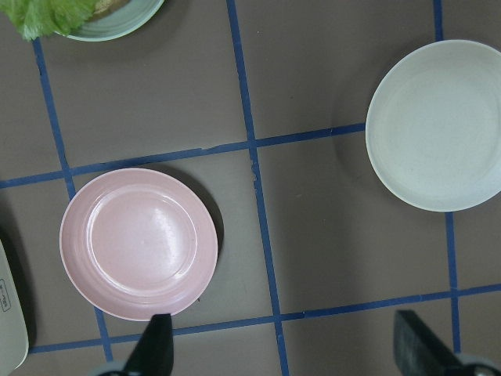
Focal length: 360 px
[request] Say how far the tool tip is from the cream plate at pixel (x=434, y=126). No need to be exact. Write numbers in words.
[reply] Thirty-nine centimetres.
[request] What is the distance between the camera and the pink plate at pixel (x=139, y=243)? No need to be exact. Write numbers in words.
[reply] Forty-nine centimetres.
[request] do i go right to grab the pink plate at pixel (x=139, y=243)? True or false?
[reply] False.
